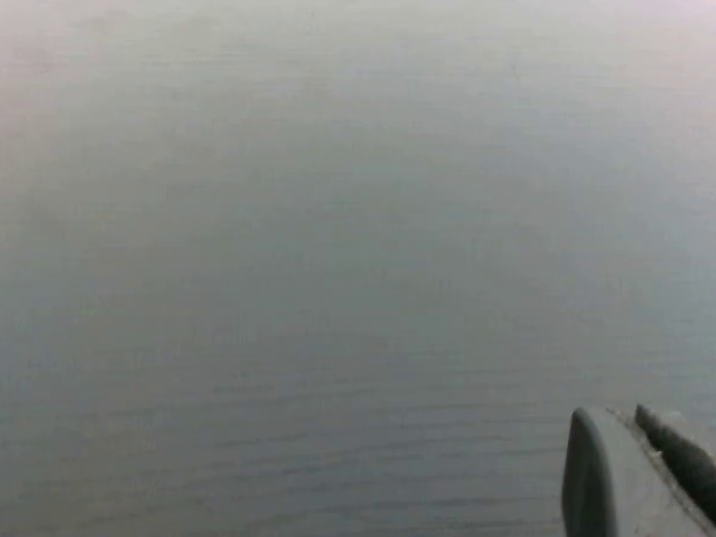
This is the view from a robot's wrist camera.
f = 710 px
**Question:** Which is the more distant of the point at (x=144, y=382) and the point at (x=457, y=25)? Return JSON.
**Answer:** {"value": "point at (x=457, y=25)"}

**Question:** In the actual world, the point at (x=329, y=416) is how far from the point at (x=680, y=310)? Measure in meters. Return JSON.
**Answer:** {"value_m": 0.089}

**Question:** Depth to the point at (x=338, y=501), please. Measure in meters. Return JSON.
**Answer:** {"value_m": 0.129}

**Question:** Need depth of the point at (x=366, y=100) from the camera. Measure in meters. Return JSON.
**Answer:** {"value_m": 0.261}

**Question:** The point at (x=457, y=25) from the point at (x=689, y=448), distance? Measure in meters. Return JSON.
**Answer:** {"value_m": 0.264}

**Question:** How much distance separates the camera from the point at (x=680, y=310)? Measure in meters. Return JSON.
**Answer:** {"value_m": 0.172}

